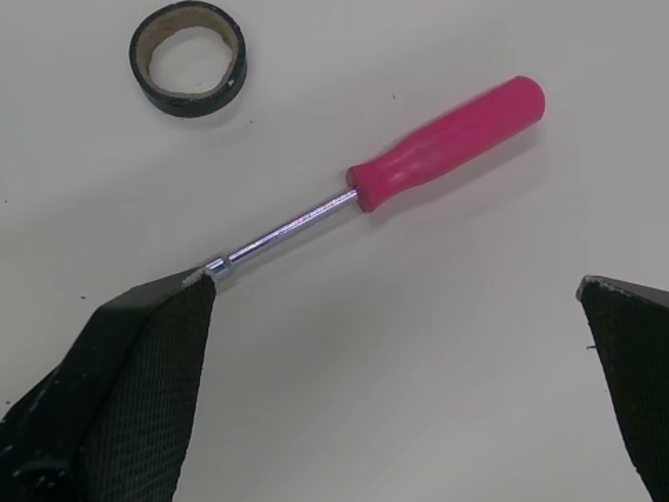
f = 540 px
- whats closer to the camera the spot at (x=105, y=324) or the spot at (x=55, y=204)
Use a full sentence.
- Checking the spot at (x=105, y=324) against the spot at (x=55, y=204), the one with less depth is the spot at (x=105, y=324).
- the camera and the spot at (x=359, y=237) more than 50 cm apart?
- no
- Do you think the spot at (x=640, y=432) or the spot at (x=357, y=196) is closer to the camera? Use a full sentence.
- Measured from the camera, the closer of the spot at (x=640, y=432) and the spot at (x=357, y=196) is the spot at (x=640, y=432).
- Is it more than 10 cm from the camera to the spot at (x=35, y=219)?
- yes
- Looking at this photo, what's the depth of the spot at (x=324, y=174)? Use a full sentence.
- The camera sees the spot at (x=324, y=174) at a depth of 21.4 cm.
- Estimate the real-world distance between the spot at (x=640, y=432) and the spot at (x=359, y=237). Use a full sentence.
- A string stretched from the spot at (x=640, y=432) to the spot at (x=359, y=237) would measure 14.2 cm.
